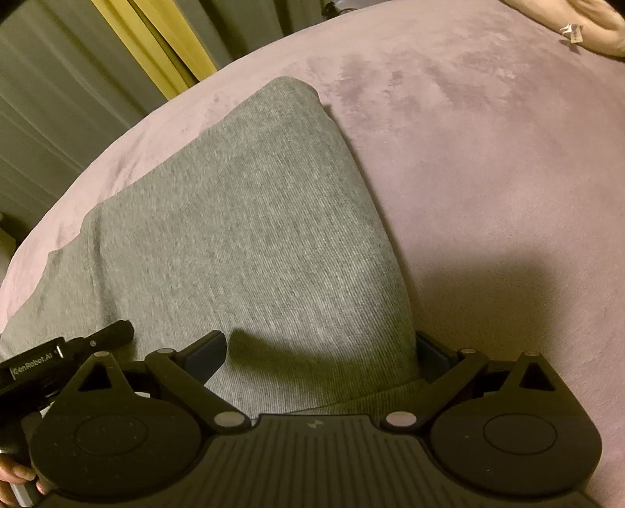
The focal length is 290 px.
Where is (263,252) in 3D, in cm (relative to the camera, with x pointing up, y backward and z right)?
(1.0, -15.7, -3.1)

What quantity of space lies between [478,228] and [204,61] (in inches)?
46.33

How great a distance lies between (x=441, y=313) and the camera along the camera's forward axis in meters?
0.14

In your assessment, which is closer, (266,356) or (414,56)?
(266,356)

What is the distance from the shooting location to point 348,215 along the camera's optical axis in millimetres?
152

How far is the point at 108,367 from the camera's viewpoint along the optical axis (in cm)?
6.7

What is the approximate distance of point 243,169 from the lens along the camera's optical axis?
0.18 metres

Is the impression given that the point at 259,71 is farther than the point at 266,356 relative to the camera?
Yes

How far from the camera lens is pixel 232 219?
0.17m

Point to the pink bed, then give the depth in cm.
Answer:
(488, 156), 16.7 cm

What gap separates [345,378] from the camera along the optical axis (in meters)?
0.12

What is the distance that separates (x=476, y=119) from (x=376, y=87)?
3.72 inches

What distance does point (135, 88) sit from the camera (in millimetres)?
826

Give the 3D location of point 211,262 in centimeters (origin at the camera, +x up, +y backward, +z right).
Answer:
(0.5, -16.8, -6.5)

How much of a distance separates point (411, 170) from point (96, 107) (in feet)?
4.13

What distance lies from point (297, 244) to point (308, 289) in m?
0.03

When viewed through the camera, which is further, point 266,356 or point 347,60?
point 347,60

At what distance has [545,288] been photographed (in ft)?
0.41
